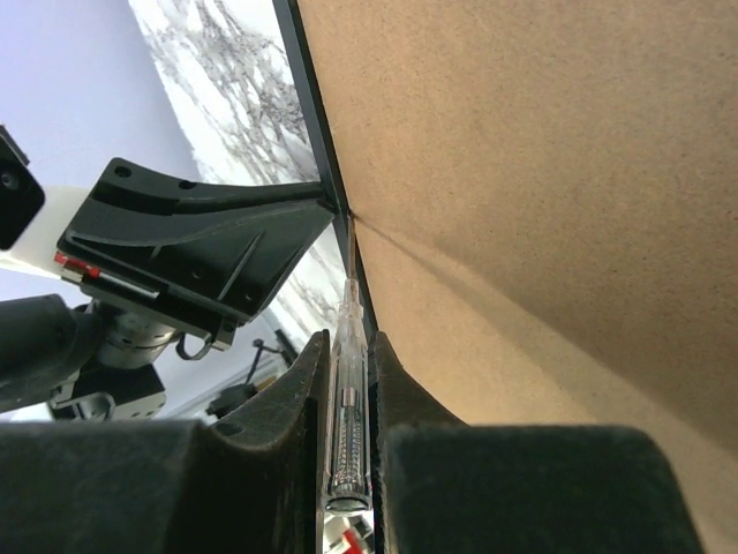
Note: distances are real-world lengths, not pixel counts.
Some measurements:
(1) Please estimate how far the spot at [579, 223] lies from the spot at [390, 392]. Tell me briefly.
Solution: It comes to 60 millimetres.
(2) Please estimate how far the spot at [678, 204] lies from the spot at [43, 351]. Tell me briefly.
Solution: It comes to 307 millimetres.
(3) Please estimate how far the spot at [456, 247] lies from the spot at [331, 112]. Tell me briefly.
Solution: It comes to 79 millimetres.
